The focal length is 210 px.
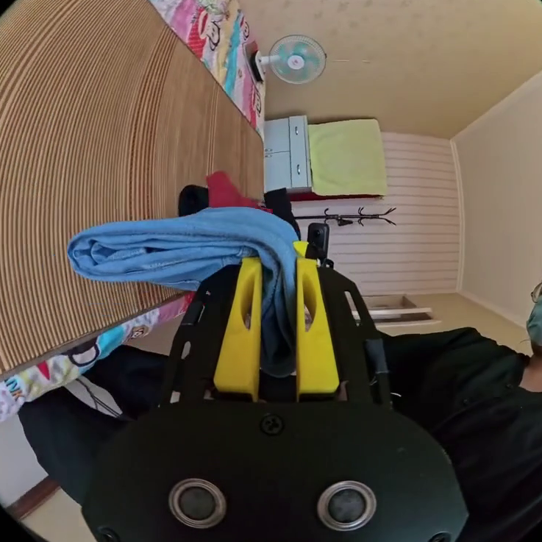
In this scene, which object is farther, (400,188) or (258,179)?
(400,188)

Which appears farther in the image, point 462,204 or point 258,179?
point 462,204

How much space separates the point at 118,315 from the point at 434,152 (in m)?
3.27

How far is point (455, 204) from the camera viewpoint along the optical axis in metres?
1.95

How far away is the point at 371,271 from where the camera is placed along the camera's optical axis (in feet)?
7.73

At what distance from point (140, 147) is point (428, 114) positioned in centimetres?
259.1

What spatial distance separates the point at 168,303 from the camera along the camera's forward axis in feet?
1.38

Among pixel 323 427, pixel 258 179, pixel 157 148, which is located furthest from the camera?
pixel 258 179

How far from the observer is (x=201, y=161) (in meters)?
0.55

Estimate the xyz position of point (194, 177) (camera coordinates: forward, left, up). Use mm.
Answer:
(528, 218, 260)

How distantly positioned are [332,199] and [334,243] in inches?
19.82

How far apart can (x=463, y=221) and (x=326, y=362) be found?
126.44 inches

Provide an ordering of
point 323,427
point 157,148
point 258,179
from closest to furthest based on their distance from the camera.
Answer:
1. point 323,427
2. point 157,148
3. point 258,179

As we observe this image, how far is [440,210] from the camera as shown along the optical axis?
6.638ft

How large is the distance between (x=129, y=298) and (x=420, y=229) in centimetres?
281.8

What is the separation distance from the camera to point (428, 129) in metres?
1.68

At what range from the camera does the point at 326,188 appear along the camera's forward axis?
78.44 inches

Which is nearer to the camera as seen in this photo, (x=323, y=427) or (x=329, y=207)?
(x=323, y=427)

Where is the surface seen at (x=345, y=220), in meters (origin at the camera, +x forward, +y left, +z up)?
(2.183, -0.829, 0.567)

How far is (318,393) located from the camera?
61mm

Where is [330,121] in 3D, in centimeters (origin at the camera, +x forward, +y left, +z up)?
(187.8, -64.5, 165.1)

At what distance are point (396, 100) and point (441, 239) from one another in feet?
5.79

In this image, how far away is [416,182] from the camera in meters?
2.02
